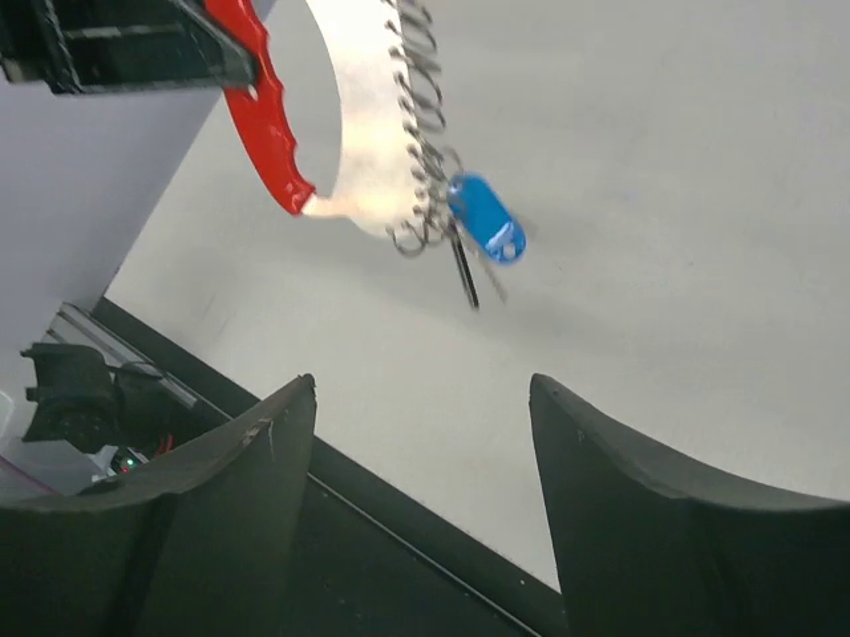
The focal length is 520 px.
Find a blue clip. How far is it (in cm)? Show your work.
Position in the image: (476, 206)
Edges: (468, 232), (504, 204)
Apparent size = √((504 - 468)² + (232 - 204)²) = 46 px
Physical size ≈ 2.1 cm
Distance = focal length · physical size / apparent size = 520 · 2.1 / 46 = 23.7 cm
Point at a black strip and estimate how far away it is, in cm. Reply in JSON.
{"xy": [500, 580], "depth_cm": 37.6}
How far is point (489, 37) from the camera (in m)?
0.552
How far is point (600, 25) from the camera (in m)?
0.494
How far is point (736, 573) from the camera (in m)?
0.055
